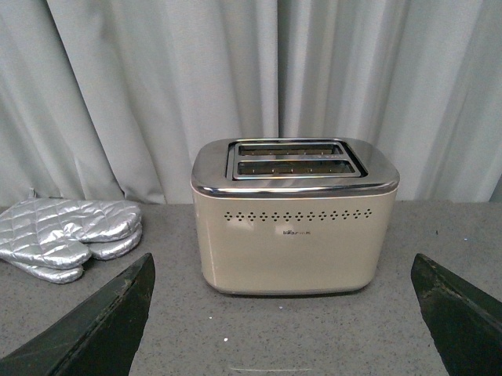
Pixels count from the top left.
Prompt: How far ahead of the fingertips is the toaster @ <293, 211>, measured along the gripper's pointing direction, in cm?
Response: Around 21.4 centimetres to go.

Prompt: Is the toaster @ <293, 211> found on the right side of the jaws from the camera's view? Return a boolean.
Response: True

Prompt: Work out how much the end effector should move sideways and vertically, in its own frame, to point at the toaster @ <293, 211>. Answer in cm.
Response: It's 3.8 centimetres right and 12.3 centimetres down in the gripper's frame.

